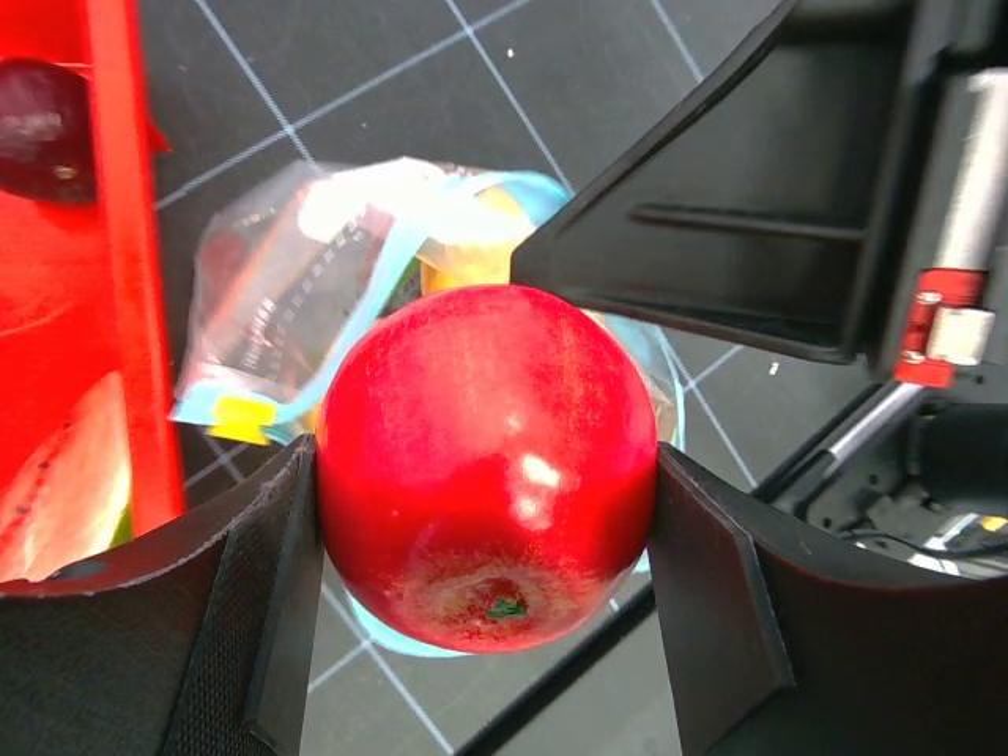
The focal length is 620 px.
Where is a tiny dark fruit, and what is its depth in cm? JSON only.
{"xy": [48, 150], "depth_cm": 21.8}
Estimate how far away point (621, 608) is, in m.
0.324
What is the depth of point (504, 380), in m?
0.110
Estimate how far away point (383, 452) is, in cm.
10.8
